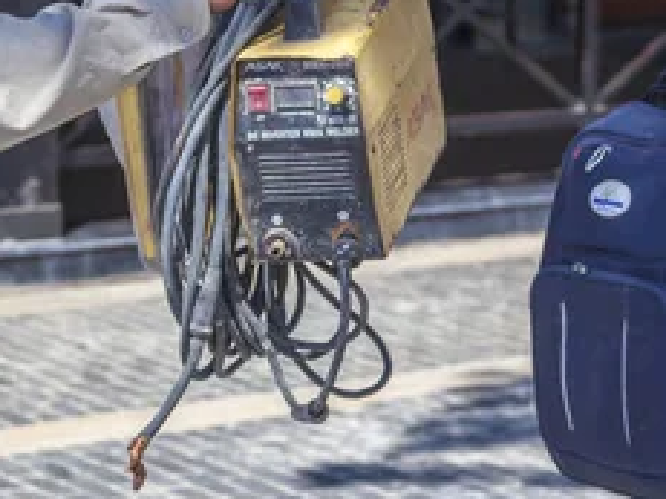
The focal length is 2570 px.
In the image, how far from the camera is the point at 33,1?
9244 mm

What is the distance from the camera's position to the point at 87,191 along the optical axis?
32.0ft

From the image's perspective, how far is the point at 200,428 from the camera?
7.00 m

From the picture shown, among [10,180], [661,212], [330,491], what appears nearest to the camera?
[661,212]

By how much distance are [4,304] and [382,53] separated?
16.9 ft

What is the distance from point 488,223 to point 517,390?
215 centimetres

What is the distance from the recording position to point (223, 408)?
7.20 meters

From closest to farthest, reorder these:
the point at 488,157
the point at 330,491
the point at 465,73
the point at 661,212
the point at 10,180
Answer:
the point at 661,212 < the point at 330,491 < the point at 10,180 < the point at 488,157 < the point at 465,73

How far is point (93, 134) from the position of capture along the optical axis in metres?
9.49

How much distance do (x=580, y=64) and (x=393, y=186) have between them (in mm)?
6868

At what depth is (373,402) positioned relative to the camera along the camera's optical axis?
24.1ft

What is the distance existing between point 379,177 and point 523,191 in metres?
6.38

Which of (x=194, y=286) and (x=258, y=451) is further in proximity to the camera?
(x=258, y=451)

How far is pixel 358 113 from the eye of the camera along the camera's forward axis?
3328mm

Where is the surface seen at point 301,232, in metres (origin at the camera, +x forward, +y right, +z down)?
(3.42, -0.04, -0.02)

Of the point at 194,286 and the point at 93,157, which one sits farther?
the point at 93,157

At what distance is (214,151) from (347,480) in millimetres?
3165

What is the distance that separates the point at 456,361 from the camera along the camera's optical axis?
7776 mm

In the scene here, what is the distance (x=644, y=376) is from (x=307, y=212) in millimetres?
555

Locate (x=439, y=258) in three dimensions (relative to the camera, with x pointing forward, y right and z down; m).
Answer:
(9.22, 0.38, 0.03)

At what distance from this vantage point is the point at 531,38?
13710mm

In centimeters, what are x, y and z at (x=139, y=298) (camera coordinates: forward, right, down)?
(858, -64, 16)
